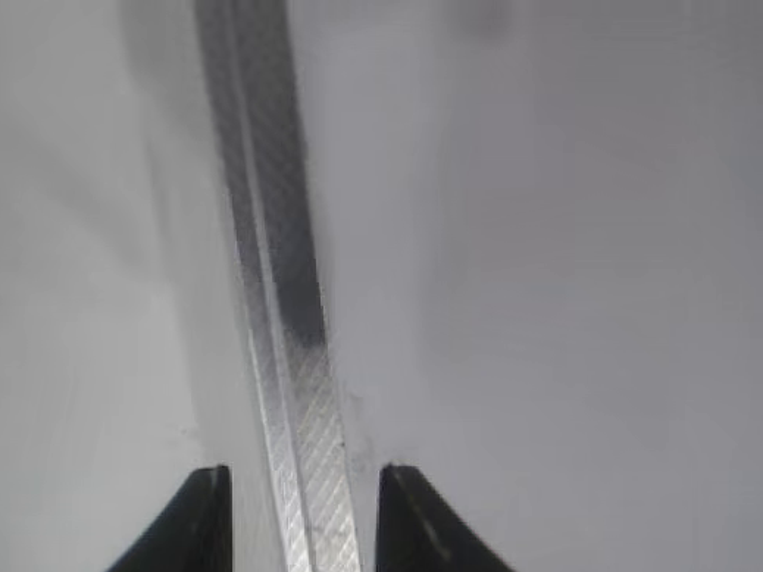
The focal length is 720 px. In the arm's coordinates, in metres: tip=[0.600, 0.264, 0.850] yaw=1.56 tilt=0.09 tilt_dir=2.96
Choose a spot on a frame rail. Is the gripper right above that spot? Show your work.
Frame rail: at (293, 441)
Where the gripper would land: (302, 426)
Error right in the image: about -0.002 m
Error up in the image: about -0.004 m
Image right, in the arm's axes = (cos(yaw), sin(yaw)) = (cos(1.56), sin(1.56)) = (0.011, 1.000)
Image up, in the arm's axes = (-sin(yaw), cos(yaw)) = (-1.000, 0.011)
Move = error right * image right + error up * image up = -0.002 * (0.011, 1.000) + (-0.004) * (-1.000, 0.011) = (0.004, -0.002) m
Target = tip + move = (0.600, 0.264) + (0.004, -0.002) = (0.604, 0.262) m
Length of the move = sqrt(0.004^2 + (-0.002)^2) = 0.004 m
Lined up (within 0.02 m)? 0.004 < 0.02, so yes
